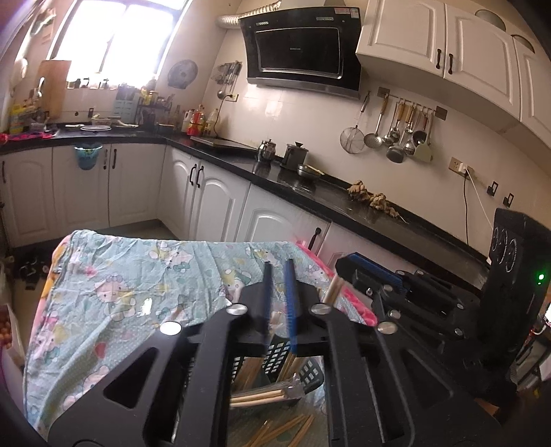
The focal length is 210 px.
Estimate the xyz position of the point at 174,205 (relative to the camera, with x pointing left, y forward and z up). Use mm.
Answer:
(673, 1311, 90)

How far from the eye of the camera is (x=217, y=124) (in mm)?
1716

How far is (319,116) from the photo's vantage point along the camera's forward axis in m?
1.23

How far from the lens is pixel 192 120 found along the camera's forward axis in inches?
60.15

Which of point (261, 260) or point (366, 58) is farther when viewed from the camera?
point (366, 58)

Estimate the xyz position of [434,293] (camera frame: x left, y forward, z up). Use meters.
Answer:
(-0.121, 0.121, -0.057)

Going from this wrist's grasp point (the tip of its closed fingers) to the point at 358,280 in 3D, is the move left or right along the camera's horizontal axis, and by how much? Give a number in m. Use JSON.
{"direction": "right", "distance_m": 0.060}

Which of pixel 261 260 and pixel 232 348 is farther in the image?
pixel 261 260

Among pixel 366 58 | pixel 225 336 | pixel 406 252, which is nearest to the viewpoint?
pixel 225 336

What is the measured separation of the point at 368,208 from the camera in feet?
3.03

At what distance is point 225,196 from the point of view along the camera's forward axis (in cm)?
101.5

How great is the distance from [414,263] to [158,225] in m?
1.61

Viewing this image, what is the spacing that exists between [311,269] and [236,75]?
1761mm

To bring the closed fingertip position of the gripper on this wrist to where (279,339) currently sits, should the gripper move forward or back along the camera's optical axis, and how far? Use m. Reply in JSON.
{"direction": "forward", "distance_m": 0.109}

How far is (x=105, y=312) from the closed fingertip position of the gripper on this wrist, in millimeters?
369

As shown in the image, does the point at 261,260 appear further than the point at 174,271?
Yes

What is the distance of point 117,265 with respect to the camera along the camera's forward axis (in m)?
0.38

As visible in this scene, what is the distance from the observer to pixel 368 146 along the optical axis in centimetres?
107.9

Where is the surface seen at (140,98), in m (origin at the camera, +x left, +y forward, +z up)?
(1.131, 1.303, 1.014)

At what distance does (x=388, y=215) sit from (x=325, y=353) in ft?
3.39

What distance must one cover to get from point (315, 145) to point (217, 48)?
1554mm

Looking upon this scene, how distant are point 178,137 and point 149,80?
0.74m

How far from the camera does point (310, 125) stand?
1272 millimetres

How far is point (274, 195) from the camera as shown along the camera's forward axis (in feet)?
2.78

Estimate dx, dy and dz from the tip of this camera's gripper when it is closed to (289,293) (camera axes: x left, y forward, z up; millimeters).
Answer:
(-7, -37, 1)

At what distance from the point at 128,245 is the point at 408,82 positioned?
1.40 metres

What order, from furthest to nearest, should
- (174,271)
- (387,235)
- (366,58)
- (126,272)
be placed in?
(366,58), (387,235), (174,271), (126,272)
